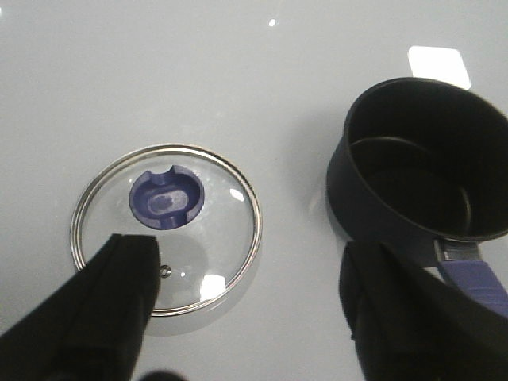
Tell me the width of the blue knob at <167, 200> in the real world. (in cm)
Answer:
It measures about 6.0 cm.
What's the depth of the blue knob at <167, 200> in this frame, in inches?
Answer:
Around 12.9 in.
